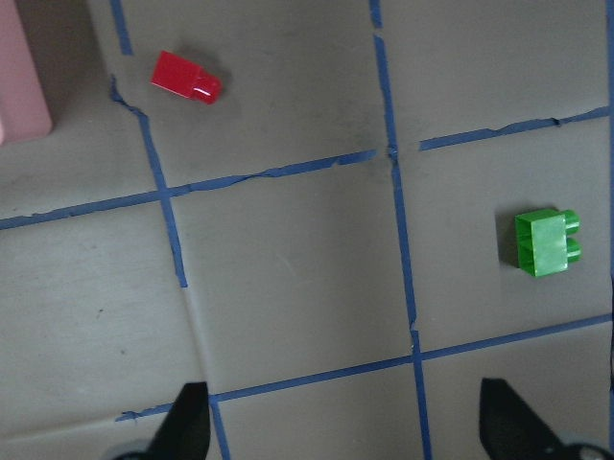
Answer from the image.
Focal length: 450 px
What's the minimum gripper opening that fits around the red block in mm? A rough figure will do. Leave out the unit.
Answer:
30
